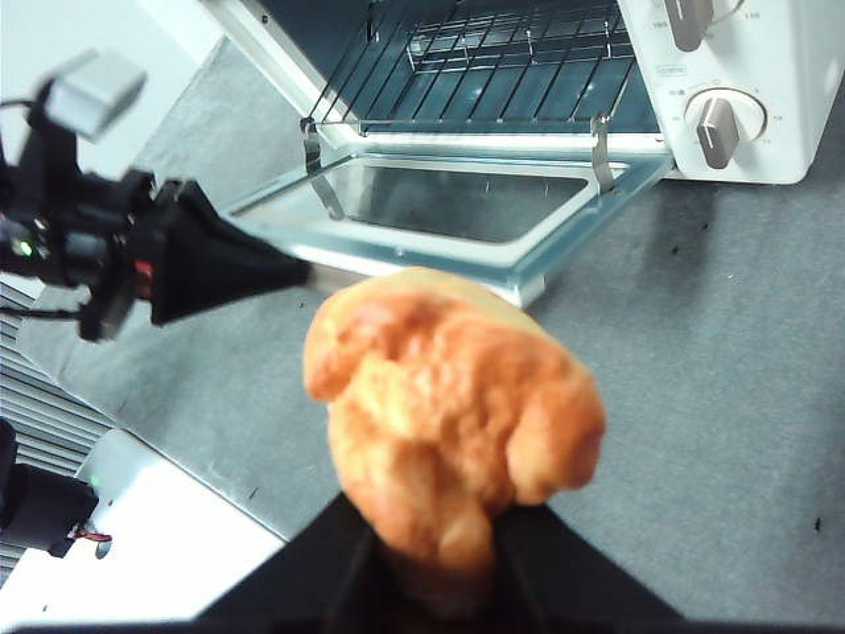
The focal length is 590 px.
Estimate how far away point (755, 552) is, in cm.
26.5
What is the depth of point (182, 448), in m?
0.496
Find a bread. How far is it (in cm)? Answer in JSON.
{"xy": [465, 415], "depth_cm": 8.3}
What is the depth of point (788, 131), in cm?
28.1
